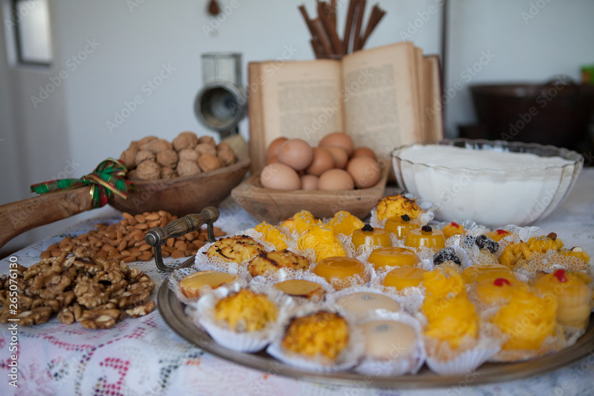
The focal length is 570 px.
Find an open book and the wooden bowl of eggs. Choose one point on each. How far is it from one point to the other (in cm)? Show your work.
Open book: pixel (348, 99), depth: about 84.2 cm
Wooden bowl of eggs: pixel (313, 180), depth: about 68.8 cm
Gap across the image: about 13.5 cm
Depth gap = 84.2 - 68.8 = 15.4 cm
Total distance = sqrt(gap across the image^2 + depth gap^2) = sqrt(13.5^2 + 15.4^2) = 20.5 cm
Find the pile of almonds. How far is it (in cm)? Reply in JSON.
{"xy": [132, 238], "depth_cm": 60.0}
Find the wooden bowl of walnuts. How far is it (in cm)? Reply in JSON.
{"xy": [179, 174], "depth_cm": 68.2}
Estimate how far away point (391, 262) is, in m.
0.495
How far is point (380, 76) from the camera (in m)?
0.805
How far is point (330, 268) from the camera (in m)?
0.480
